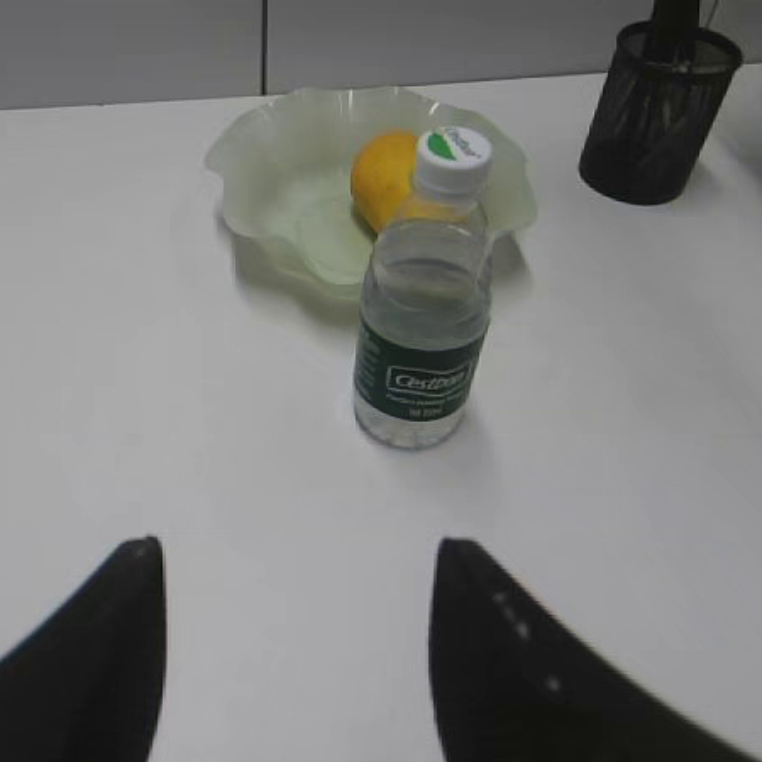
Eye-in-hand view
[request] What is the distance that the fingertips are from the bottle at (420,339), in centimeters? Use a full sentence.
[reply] The bottle at (420,339) sits 27.9 cm from the gripper's fingertips.
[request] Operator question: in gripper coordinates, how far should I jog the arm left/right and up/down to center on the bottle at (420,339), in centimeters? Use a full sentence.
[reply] In the end effector's frame, pointing the fingers straight at the bottle at (420,339) calls for a shift of 6.3 cm right and 5.1 cm down.
